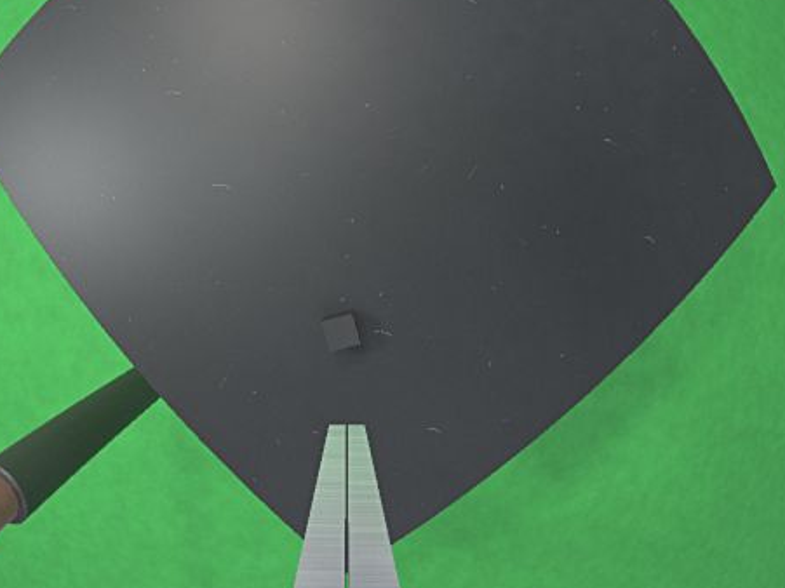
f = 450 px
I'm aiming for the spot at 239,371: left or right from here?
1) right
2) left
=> 2
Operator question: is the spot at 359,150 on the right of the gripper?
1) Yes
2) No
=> 1
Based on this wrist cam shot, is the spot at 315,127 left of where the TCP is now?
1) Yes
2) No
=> 1
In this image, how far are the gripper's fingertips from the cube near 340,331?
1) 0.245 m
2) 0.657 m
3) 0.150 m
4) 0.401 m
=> 1
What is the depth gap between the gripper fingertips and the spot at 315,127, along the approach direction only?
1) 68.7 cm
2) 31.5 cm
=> 2
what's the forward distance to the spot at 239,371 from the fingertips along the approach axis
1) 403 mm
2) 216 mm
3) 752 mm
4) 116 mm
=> 2
